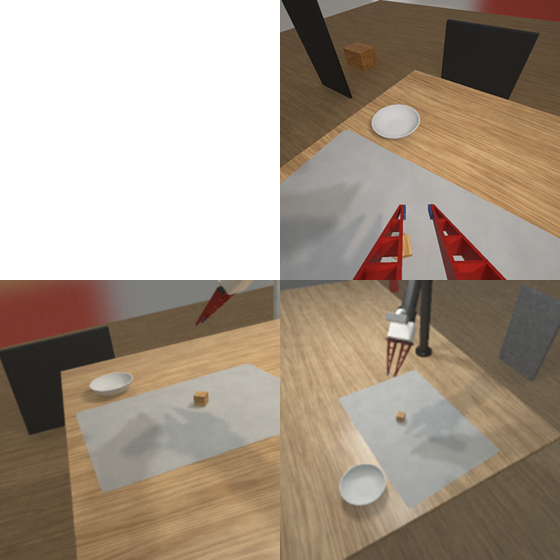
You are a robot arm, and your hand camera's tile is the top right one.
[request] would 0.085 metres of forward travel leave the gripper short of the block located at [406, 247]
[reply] yes
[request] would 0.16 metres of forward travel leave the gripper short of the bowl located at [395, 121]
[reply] yes
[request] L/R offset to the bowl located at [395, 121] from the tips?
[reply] 0.039 metres to the left
